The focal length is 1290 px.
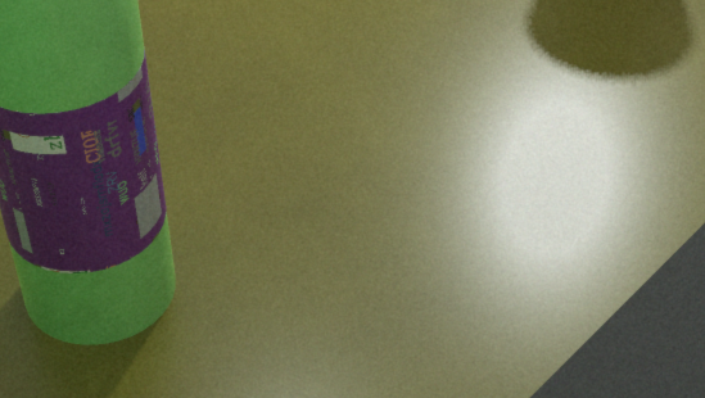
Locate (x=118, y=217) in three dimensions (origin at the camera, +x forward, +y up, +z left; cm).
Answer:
(45.9, -0.7, 8.3)

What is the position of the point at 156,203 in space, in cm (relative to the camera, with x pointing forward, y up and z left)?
(47.5, -0.2, 7.2)

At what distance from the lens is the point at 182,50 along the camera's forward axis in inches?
24.97

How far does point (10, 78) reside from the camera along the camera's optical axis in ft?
1.344

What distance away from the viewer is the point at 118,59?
42.0 cm

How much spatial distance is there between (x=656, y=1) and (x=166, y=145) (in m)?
0.266

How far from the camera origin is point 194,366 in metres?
0.489

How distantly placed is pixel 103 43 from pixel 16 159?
0.183 ft

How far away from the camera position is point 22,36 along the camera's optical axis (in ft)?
1.312

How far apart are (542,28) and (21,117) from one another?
0.311 metres

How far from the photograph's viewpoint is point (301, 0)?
66.6cm

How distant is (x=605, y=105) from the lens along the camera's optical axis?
0.603 m

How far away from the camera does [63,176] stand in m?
0.437

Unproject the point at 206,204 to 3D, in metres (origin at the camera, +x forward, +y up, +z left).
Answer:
(0.554, -0.002, 0.063)

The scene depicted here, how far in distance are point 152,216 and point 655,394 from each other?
198mm

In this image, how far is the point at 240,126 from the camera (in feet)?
1.943
